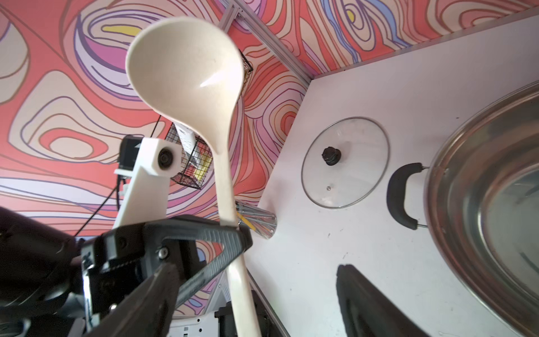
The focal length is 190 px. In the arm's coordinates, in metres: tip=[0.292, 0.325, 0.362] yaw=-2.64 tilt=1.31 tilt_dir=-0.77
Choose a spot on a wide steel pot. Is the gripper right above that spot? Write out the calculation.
Wide steel pot: pixel (481, 184)
Where the gripper would land: (446, 321)
Gap right in the image ≈ 0.126 m
Gap up in the image ≈ 0.148 m
Image right, in the arm's axes = (cos(yaw), sin(yaw)) = (cos(-2.64), sin(-2.64)) = (-0.877, -0.481)
Image up, in the arm's axes = (-sin(yaw), cos(yaw)) = (0.481, -0.877)
Move = gap right × image right + gap up × image up = 0.126 × (-0.877, -0.481) + 0.148 × (0.481, -0.877) = (-0.039, -0.190) m
Target = tip + move = (0.292, 0.325) + (-0.039, -0.190) = (0.253, 0.135) m
Distance to move = √((-0.039)² + (-0.190)²) = 0.194 m
Lined up (within 0.02 m)? 0.194 ≥ 0.02, so no
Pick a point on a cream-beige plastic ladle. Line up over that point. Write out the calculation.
Cream-beige plastic ladle: pixel (184, 63)
Where the gripper would land: (446, 321)
Gap right in the image ≈ -0.011 m
Gap up in the image ≈ 0.136 m
Image right, in the arm's axes = (cos(yaw), sin(yaw)) = (cos(-2.64), sin(-2.64)) = (-0.877, -0.481)
Image up, in the arm's axes = (-sin(yaw), cos(yaw)) = (0.481, -0.877)
Move = gap right × image right + gap up × image up = -0.011 × (-0.877, -0.481) + 0.136 × (0.481, -0.877) = (0.075, -0.114) m
Target = tip + move = (0.292, 0.325) + (0.075, -0.114) = (0.367, 0.211) m
Distance to move = √(0.075² + (-0.114)²) = 0.136 m
Lined up before the move (within 0.02 m)? 0.136 ≥ 0.02, so no
